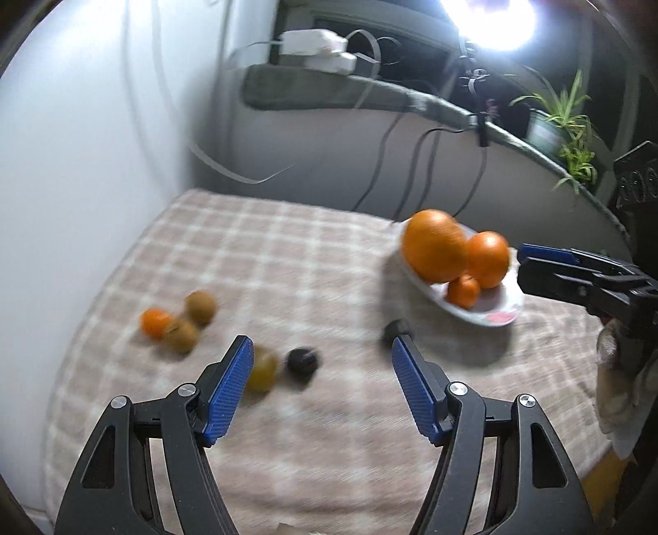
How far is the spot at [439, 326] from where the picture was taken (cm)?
Somewhere near 23.0 centimetres.
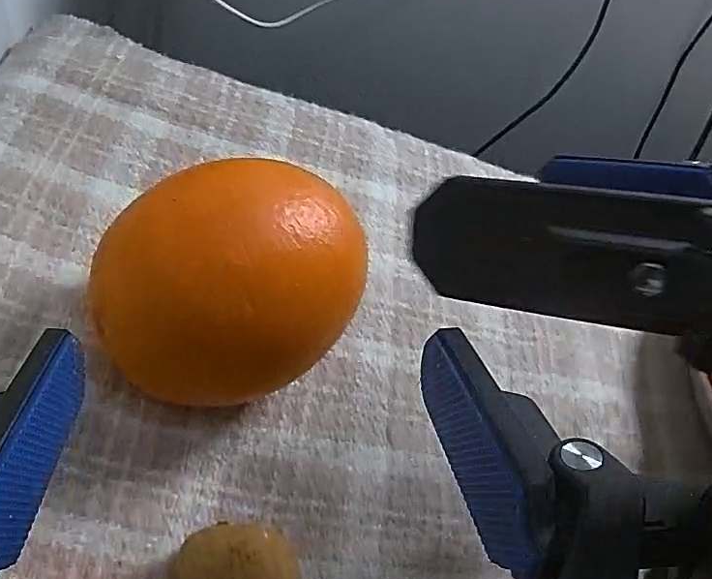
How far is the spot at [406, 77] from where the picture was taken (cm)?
Somewhere near 41.1 centimetres.
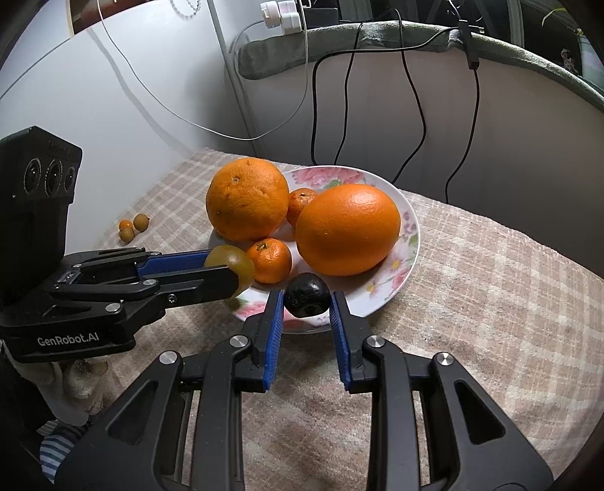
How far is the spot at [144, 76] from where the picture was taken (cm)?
Somewhere near 27.9 centimetres.
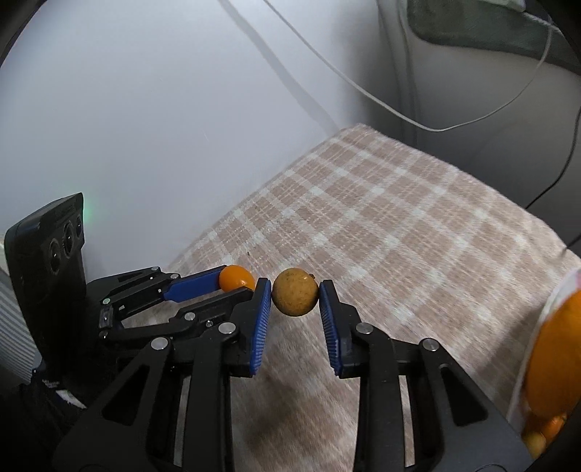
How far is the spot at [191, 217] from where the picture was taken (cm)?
Somewhere near 24.3 centimetres.
